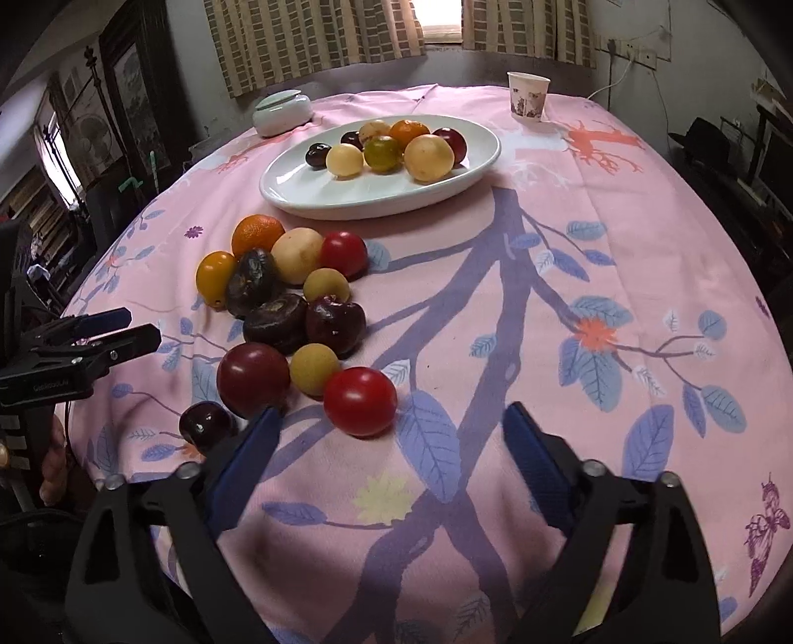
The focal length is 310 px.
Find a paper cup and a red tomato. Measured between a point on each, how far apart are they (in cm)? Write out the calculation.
Paper cup: at (527, 88), depth: about 33.6 cm
Red tomato: at (359, 397), depth: about 12.3 cm
Gap in the image plane: about 45.8 cm
Depth gap = 33.6 - 12.3 = 21.3 cm
Total distance = sqrt(gap in the image plane^2 + depth gap^2) = sqrt(45.8^2 + 21.3^2) = 50.5 cm
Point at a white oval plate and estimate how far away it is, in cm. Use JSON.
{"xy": [304, 190], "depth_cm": 29.5}
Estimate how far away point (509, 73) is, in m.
0.342
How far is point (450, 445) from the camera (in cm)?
12.6
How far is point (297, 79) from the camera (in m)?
0.979
